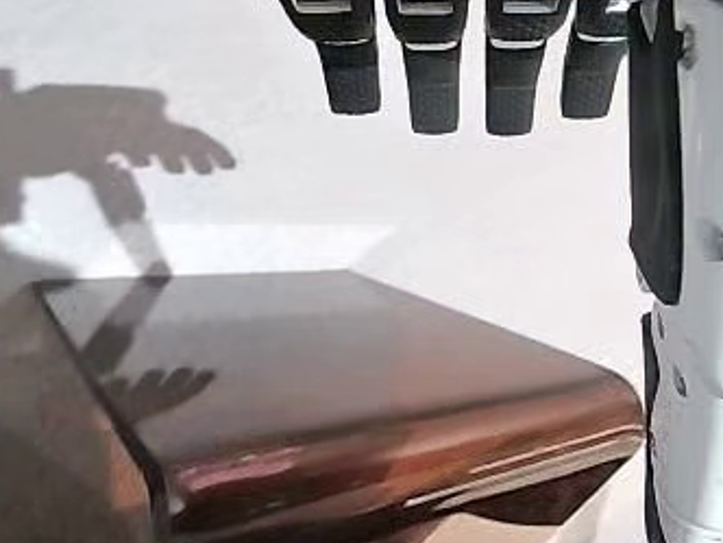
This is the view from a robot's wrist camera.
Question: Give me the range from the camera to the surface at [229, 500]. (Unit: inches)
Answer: 10.9 in or so.

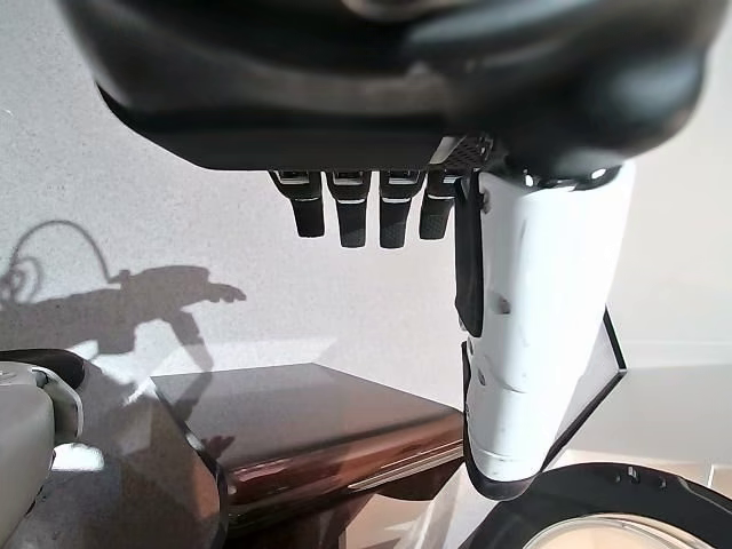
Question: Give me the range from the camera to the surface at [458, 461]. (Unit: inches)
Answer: 15.7 in or so.

